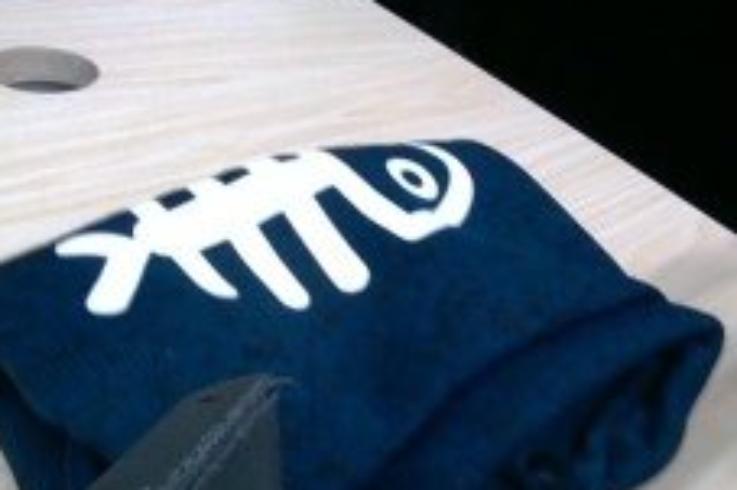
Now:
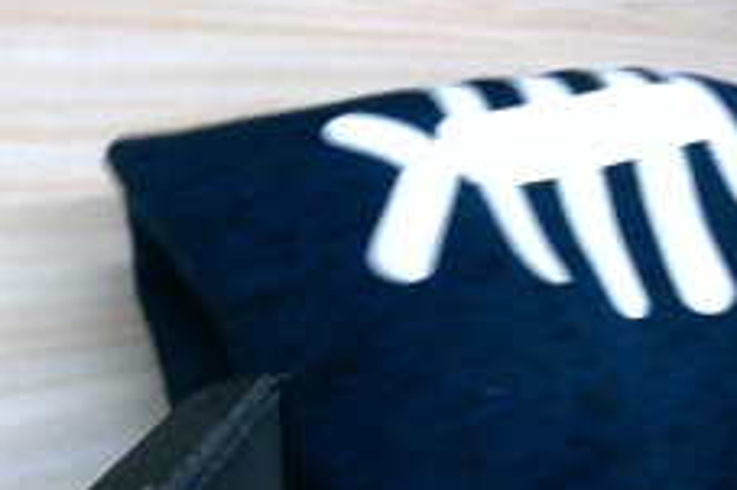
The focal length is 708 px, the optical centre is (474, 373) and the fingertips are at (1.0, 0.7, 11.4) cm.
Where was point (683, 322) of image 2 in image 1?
[337, 302]
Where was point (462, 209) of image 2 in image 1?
[156, 272]
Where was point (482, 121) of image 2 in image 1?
[165, 218]
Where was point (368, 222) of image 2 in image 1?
[86, 290]
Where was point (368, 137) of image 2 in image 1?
[84, 246]
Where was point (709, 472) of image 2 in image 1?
[372, 383]
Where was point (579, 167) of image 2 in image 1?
[241, 228]
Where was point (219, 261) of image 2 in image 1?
[2, 337]
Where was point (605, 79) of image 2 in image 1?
[247, 168]
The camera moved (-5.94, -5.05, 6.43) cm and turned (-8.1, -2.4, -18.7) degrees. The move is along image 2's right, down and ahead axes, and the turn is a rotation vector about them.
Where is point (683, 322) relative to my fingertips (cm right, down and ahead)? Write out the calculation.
Match in image 1: (337, 302)
Lens distortion: small
Corrected for the turn = (337, 302) rotated by (8.1, 2.4, 18.7) degrees = (411, 165)
Parallax in x = 411 − 683 = -272 px
Pixels from centre = 411 − 474 = -63 px
Depth = (focal length × move right − pixels from centre × move ahead) / parallax = (708 × (-5.94) − (-63) × 6.43) / (-272) = (-4205.52 − (-405.09)) / (-272) = -3800.43 / (-272) = 14.0 cm
Right of the camera = (x − centre x) × depth / focal length = (683 − 474) × 14.0 / 708 = 4.1 cm
Down from the camera = (y − centre y) × depth / focal length = (322 − 373) × 14.0 / 708 = -1.0 cm
From the fingertips = (right, down, depth) − fingertips = (4.1, -1.0, 14.0) − (1.0, 0.7, 11.4) = (3.1, -1.7, 2.6) cm
Would the fingertips close on that exact spot? no
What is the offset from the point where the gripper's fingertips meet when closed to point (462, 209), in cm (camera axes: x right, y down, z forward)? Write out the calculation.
Match in image 1: (156, 272)
Lens distortion: small
Corrected for the turn = (156, 272) rotated by (8.1, 2.4, 18.7) degrees = (245, 76)
Parallax in x = 245 − 462 = -217 px
Pixels from centre = 245 − 474 = -229 px
Depth = (focal length × move right − pixels from centre × move ahead) / parallax = (708 × (-5.94) − (-229) × 6.43) / (-217) = (-4205.52 − (-1472.47)) / (-217) = -2733.05 / (-217) = 12.6 cm
Right of the camera = (x − centre x) × depth / focal length = (462 − 474) × 12.6 / 708 = -0.2 cm
Down from the camera = (y − centre y) × depth / focal length = (209 − 373) × 12.6 / 708 = -2.9 cm
From the fingertips = (right, down, depth) − fingertips = (-0.2, -2.9, 12.6) − (1.0, 0.7, 11.4) = (-1.2, -3.6, 1.2) cm
Would the fingertips close on that exact spot? no
